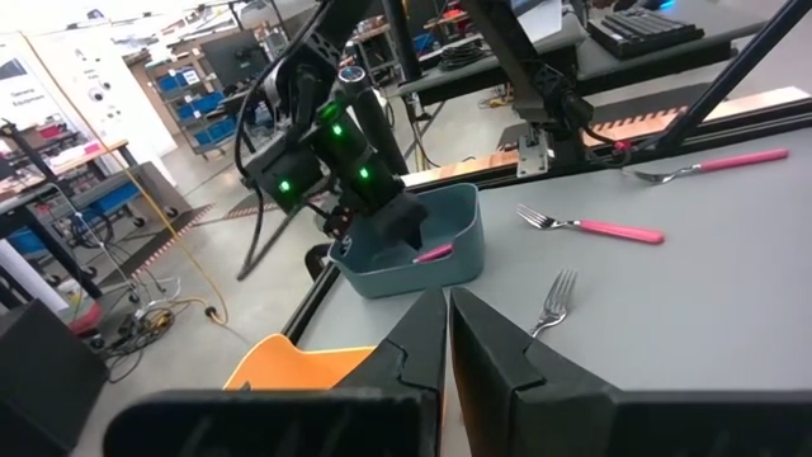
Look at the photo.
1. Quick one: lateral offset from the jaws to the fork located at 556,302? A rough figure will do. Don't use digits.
one hundred forty-three millimetres to the right
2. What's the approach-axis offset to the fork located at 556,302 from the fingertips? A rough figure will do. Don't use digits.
two hundred eighty-five millimetres
